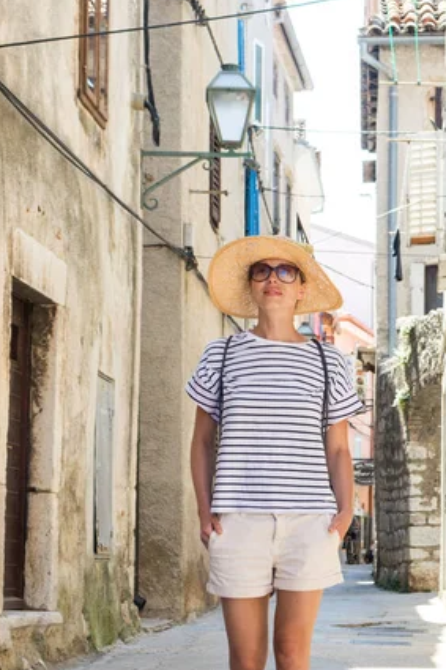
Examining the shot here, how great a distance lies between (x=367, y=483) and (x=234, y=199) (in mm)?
25535

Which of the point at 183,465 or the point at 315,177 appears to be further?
the point at 315,177

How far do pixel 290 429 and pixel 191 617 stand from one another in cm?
1103

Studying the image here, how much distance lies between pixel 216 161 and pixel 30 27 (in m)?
9.22

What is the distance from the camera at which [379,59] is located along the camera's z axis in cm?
2891

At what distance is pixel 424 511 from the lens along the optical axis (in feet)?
69.1

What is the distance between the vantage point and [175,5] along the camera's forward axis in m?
16.3

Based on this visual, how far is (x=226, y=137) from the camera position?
42.9 feet

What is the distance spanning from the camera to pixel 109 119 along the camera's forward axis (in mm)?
12376

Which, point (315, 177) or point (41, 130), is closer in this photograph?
point (41, 130)

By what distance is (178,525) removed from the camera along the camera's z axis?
1535cm

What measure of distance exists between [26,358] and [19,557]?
123 centimetres

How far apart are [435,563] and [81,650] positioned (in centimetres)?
1096

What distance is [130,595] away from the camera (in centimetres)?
1288

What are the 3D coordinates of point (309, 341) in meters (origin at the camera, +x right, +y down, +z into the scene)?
(0.27, 0.02, 4.92)

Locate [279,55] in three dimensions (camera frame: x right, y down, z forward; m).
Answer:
(1.18, -5.81, 33.65)

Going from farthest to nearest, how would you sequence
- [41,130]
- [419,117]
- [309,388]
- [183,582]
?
[419,117] > [183,582] > [41,130] > [309,388]

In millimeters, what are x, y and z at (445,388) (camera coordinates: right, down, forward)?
(2328, 561, 16785)

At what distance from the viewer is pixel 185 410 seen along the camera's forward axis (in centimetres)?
1558

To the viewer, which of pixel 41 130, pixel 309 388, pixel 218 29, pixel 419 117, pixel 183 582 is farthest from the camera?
pixel 419 117

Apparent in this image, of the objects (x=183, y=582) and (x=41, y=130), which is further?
(x=183, y=582)

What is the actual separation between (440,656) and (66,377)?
3050mm

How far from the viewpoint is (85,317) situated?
36.7ft
